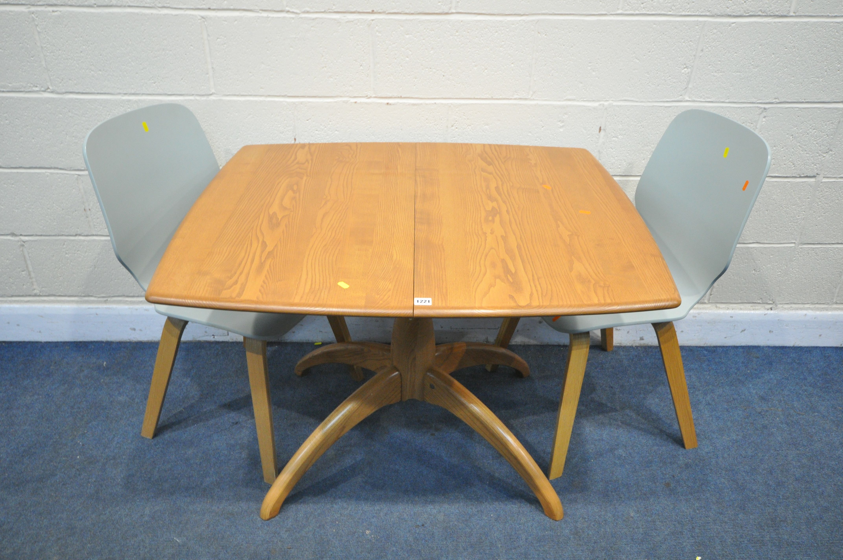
The range from the camera to the grey chair backrest near (702, 192) is 1.64 m.
The range from the camera to the painted concrete block near (123, 51) is 1.83 m.
Taking its longest dimension, the painted concrete block near (123, 51) measures about 0.43 m.
A straight line from the grey chair backrest near (702, 192) to the painted concrete block near (123, 51) would be 1.50 m long.
The object referred to as the grey chair backrest near (702, 192) is roughly 0.40 m long.
